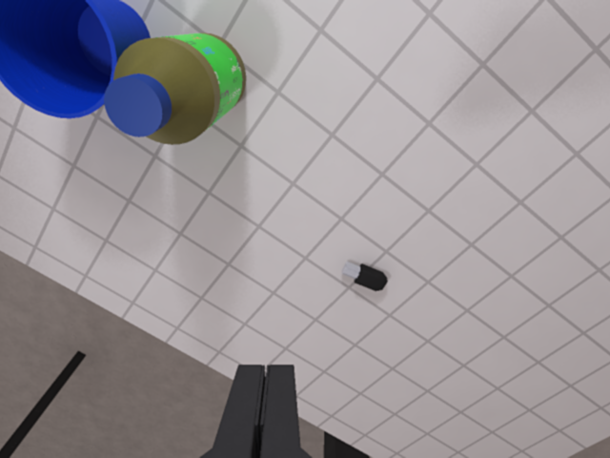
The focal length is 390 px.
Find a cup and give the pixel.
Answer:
(57, 50)

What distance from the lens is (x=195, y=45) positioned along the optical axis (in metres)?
0.241

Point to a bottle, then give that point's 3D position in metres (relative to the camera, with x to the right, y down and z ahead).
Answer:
[174,87], at (-0.071, -0.077, 0.214)

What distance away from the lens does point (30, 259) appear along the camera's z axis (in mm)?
420

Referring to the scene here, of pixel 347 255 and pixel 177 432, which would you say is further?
pixel 177 432

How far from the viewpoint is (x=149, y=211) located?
381 mm

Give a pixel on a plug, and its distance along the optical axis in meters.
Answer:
[365, 276], 0.382 meters

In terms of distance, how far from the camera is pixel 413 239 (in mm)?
374

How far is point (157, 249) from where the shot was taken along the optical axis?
0.402m

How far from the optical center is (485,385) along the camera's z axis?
458 mm

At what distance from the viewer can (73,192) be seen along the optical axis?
37.8 cm

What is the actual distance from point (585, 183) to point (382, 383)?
0.299m

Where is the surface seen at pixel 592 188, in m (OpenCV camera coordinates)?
(0.249, -0.035, 0.338)

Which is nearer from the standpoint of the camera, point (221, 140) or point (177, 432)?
point (221, 140)

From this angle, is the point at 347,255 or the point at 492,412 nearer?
the point at 347,255

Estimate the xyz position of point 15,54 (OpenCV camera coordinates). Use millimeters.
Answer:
(-191, -115, 260)

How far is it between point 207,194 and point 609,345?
1.472 feet

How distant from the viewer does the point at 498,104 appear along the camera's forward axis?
31.1cm

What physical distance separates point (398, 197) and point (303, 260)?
0.368 feet

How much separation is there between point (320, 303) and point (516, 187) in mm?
218
